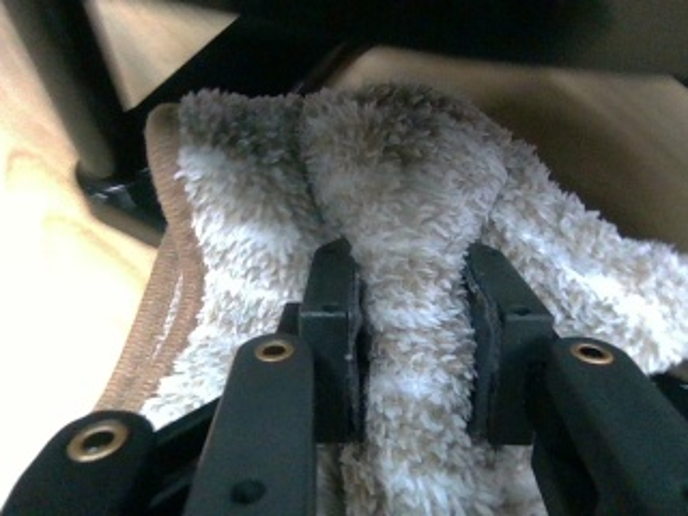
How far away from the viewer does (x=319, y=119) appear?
0.393 ft

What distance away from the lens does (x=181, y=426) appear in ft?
0.22

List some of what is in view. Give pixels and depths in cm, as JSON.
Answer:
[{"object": "fluffy cloth", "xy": [409, 205], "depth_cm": 9.9}]

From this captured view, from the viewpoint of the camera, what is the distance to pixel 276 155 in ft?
0.38

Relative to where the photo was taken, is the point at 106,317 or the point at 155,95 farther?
the point at 155,95

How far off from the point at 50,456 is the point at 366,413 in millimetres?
48

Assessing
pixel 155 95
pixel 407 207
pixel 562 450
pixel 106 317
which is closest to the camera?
pixel 562 450

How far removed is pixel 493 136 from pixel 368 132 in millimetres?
35

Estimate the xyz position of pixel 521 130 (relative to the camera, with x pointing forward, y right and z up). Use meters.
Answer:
(0.181, 0.070, 0.050)

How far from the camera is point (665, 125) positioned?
19.4 cm

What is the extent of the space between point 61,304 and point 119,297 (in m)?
0.01

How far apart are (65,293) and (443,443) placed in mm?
105

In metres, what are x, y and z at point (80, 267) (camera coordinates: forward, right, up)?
(0.131, -0.072, -0.003)

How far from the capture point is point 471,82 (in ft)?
0.63

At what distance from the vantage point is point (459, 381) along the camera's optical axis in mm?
84

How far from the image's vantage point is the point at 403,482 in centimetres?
7.7

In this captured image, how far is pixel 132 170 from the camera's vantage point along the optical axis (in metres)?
0.14

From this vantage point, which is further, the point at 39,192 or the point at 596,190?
the point at 596,190
